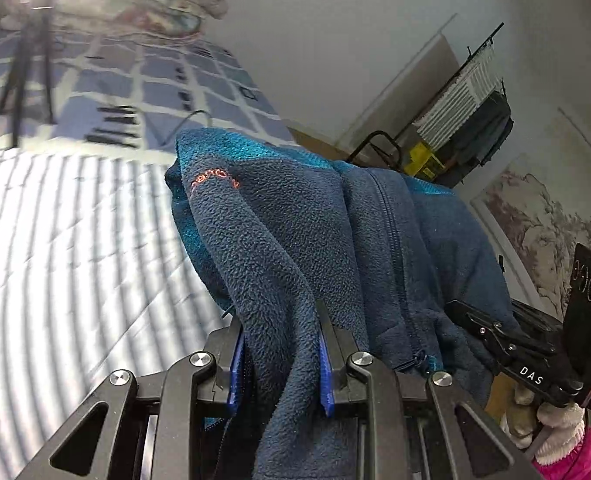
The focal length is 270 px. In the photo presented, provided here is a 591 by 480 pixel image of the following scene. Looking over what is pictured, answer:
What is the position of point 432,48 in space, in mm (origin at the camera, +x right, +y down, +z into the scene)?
(1075, -1460, 1459)

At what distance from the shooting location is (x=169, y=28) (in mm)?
568

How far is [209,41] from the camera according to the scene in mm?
1012

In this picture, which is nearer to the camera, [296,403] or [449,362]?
[296,403]

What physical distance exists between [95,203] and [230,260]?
231 mm

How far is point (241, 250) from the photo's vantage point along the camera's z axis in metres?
0.102

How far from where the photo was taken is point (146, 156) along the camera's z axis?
0.318 m

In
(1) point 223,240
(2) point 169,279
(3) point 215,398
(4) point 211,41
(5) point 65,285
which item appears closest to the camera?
(3) point 215,398

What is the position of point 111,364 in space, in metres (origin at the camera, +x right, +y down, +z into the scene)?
(-0.141, 0.097, 0.154)

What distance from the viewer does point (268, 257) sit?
0.344ft

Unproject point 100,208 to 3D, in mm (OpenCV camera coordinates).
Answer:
(-205, -34, 226)

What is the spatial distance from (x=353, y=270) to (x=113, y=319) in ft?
0.626

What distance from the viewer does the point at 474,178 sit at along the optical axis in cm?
272.2

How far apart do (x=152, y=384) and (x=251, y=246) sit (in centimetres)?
6.3

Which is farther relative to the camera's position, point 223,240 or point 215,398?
point 223,240

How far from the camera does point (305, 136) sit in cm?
185.2

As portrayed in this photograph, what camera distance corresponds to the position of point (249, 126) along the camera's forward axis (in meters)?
0.568

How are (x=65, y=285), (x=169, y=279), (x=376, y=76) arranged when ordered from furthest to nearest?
(x=376, y=76) > (x=169, y=279) > (x=65, y=285)

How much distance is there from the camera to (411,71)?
162.7 centimetres

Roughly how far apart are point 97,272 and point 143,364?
92 millimetres

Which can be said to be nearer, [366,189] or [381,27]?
[366,189]

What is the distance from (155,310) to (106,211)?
12.1 centimetres

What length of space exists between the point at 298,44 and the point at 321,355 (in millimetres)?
1622
